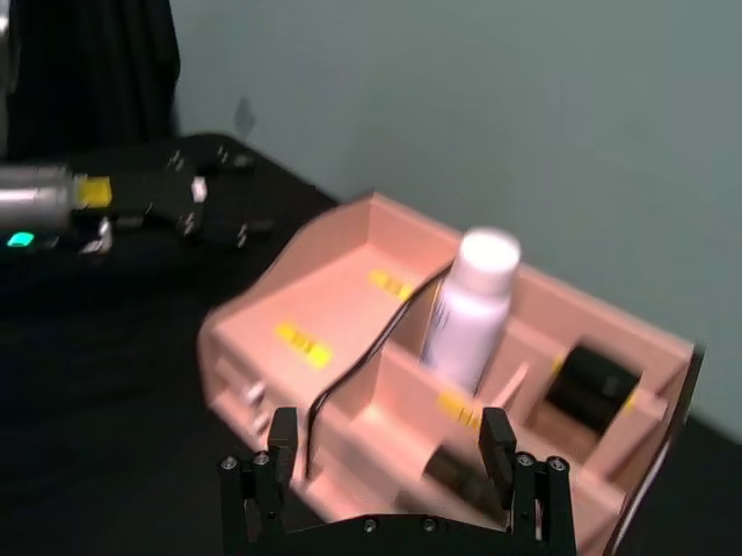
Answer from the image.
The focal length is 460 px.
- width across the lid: 3.2 centimeters.
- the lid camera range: 24.9 centimeters.
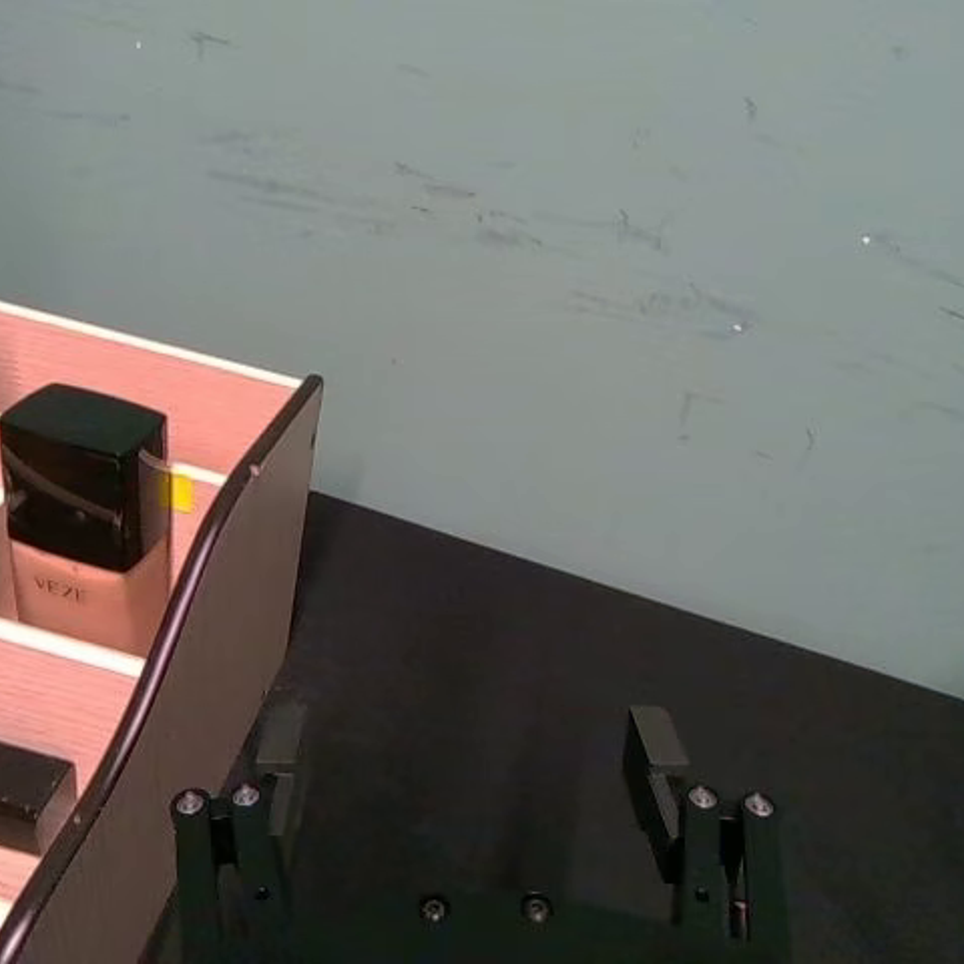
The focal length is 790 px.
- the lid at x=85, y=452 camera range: 20.4 centimeters.
